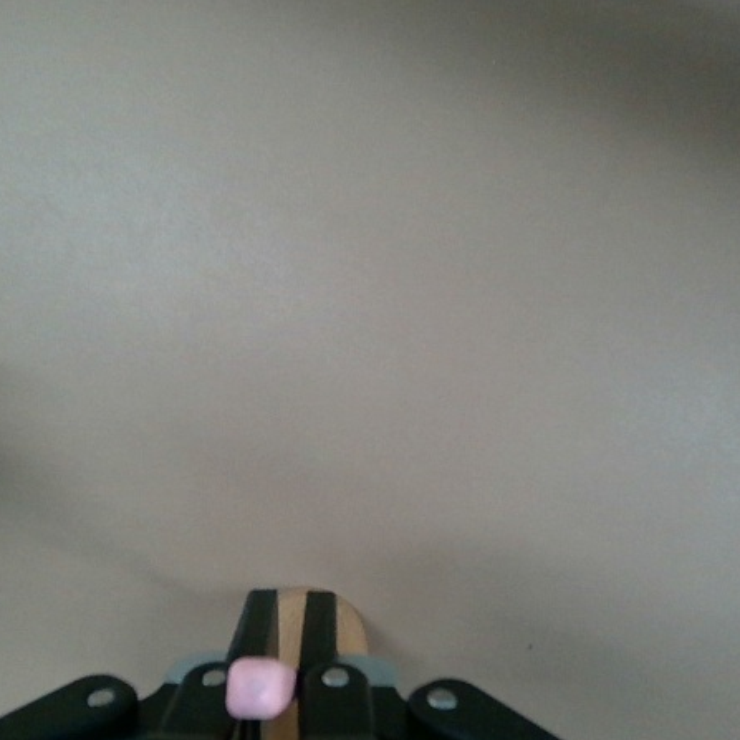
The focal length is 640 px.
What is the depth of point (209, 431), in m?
0.429
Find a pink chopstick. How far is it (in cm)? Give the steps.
Location: (259, 686)
Endpoints: (225, 689), (295, 689)
Apparent size = 295 - 225 = 70 px
Real size ≈ 1.3 cm
Distance from the camera = focal length · real size / apparent size = 640 · 1.3 / 70 = 11.9 cm
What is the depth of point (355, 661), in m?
0.257
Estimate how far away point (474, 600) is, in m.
0.429
